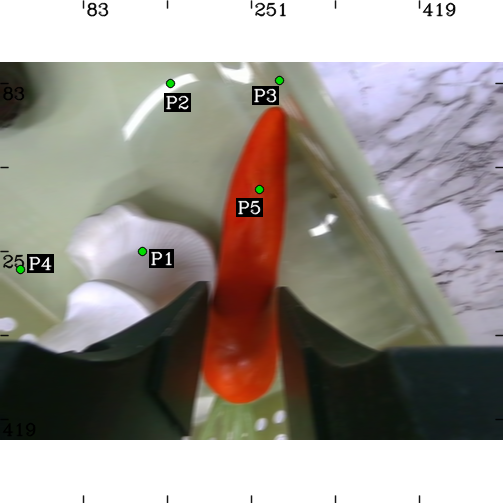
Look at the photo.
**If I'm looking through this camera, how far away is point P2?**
The camera is 13.4 centimeters from point P2.

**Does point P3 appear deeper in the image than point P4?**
no

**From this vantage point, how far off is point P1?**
I'd estimate 13.9 centimeters.

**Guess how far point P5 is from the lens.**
Estimated at 12.3 centimeters.

